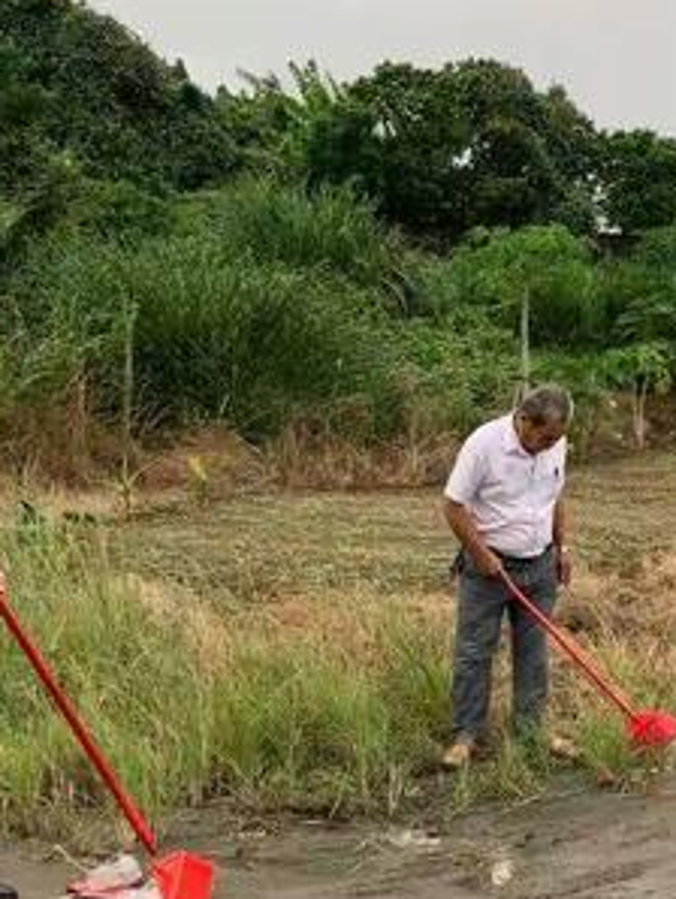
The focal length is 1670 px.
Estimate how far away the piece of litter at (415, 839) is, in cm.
556.6
